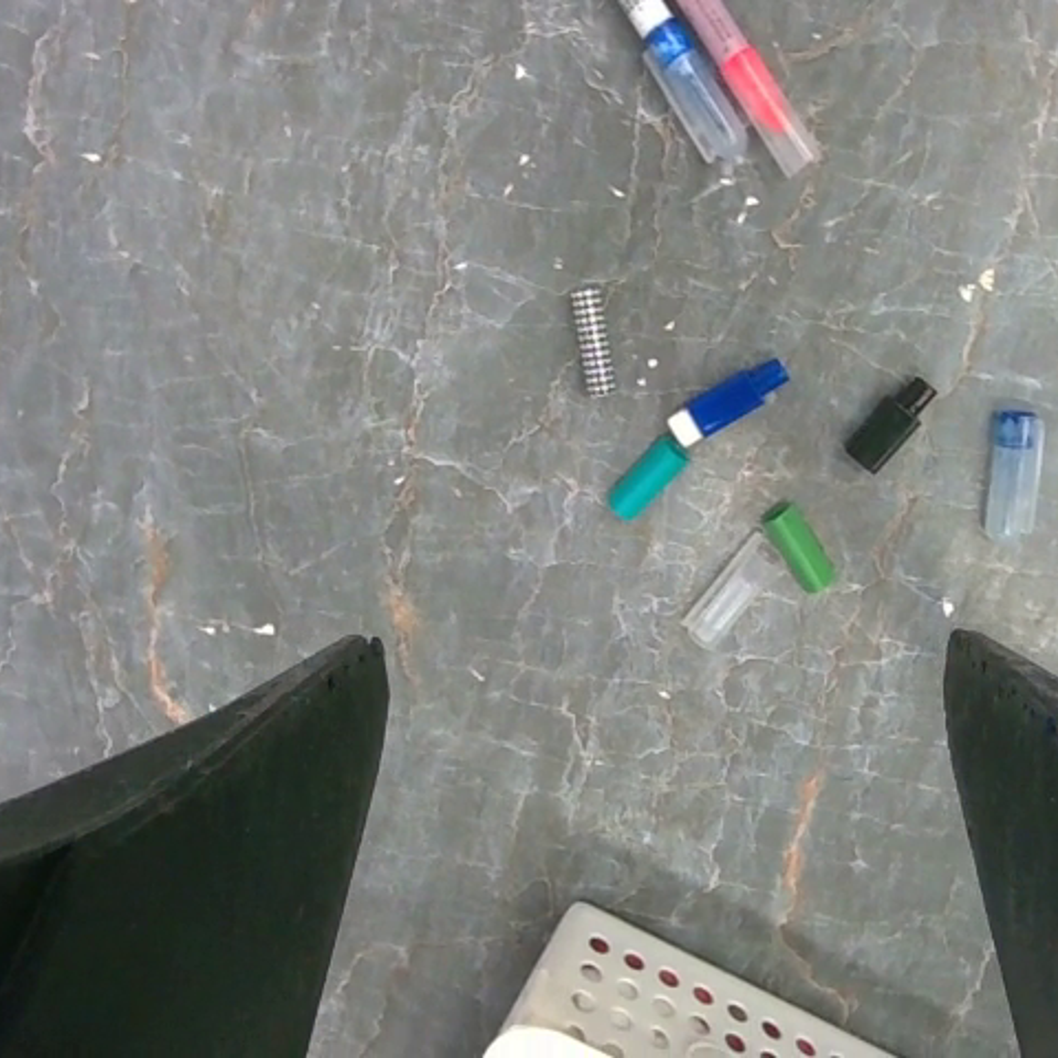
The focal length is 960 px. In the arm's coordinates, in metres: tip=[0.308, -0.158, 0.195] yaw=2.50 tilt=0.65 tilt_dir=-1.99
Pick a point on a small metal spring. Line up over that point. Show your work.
Small metal spring: pixel (591, 298)
Going straight down, the gripper lands at: (757, 454)
Offset right in the picture ~ -0.054 m
Offset up in the picture ~ 0.052 m
Picture right, in the arm's axes = (cos(yaw), sin(yaw)) = (cos(2.50), sin(2.50)) = (-0.801, 0.598)
Picture up, in the arm's axes = (-sin(yaw), cos(yaw)) = (-0.598, -0.801)
Move = offset right * picture right + offset up * picture up = -0.054 * (-0.801, 0.598) + 0.052 * (-0.598, -0.801) = (0.012, -0.074) m
Goal = tip + move = (0.308, -0.158) + (0.012, -0.074) = (0.320, -0.232) m
Distance to move = sqrt(0.012**2 + (-0.074)**2) = 0.075 m
Lined up before moving (within 0.02 m)? 0.075 >= 0.02, so no
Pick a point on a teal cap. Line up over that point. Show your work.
Teal cap: pixel (642, 483)
Going straight down, the gripper lands at: (757, 454)
Offset right in the picture ~ -0.038 m
Offset up in the picture ~ -0.010 m
Picture right, in the arm's axes = (cos(yaw), sin(yaw)) = (cos(2.50), sin(2.50)) = (-0.801, 0.598)
Picture up, in the arm's axes = (-sin(yaw), cos(yaw)) = (-0.598, -0.801)
Move = offset right * picture right + offset up * picture up = -0.038 * (-0.801, 0.598) + (-0.010) * (-0.598, -0.801) = (0.036, -0.015) m
Goal = tip + move = (0.308, -0.158) + (0.036, -0.015) = (0.344, -0.173) m
Distance to move = sqrt(0.036**2 + (-0.015)**2) = 0.039 m
Lined up before moving (within 0.02 m)? 0.039 >= 0.02, so no
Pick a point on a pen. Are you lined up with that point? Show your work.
Pen: pixel (746, 76)
Going straight down, the gripper lands at: (757, 454)
Offset right in the picture ~ -0.004 m
Offset up in the picture ~ 0.117 m
Picture right, in the arm's axes = (cos(yaw), sin(yaw)) = (cos(2.50), sin(2.50)) = (-0.801, 0.598)
Picture up, in the arm's axes = (-sin(yaw), cos(yaw)) = (-0.598, -0.801)
Move = offset right * picture right + offset up * picture up = -0.004 * (-0.801, 0.598) + 0.117 * (-0.598, -0.801) = (-0.067, -0.096) m
Goal = tip + move = (0.308, -0.158) + (-0.067, -0.096) = (0.241, -0.254) m
Distance to move = sqrt((-0.067)**2 + (-0.096)**2) = 0.117 m
Lined up (within 0.02 m)? 0.117 >= 0.02, so no
